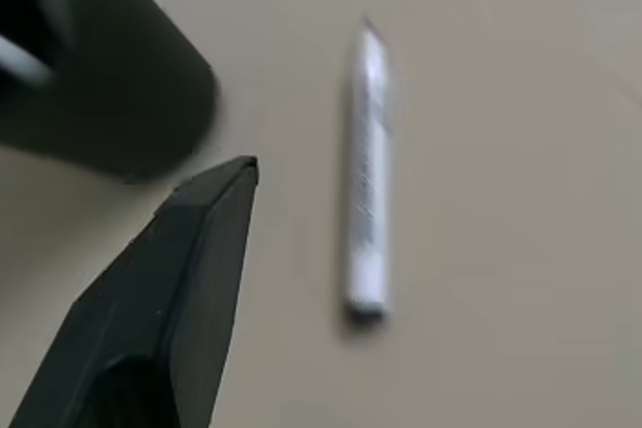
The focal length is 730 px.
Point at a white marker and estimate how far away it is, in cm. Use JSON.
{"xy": [366, 278], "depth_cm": 27.1}
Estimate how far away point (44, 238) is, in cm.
29.7
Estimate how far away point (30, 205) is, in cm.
30.1
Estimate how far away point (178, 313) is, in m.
0.081
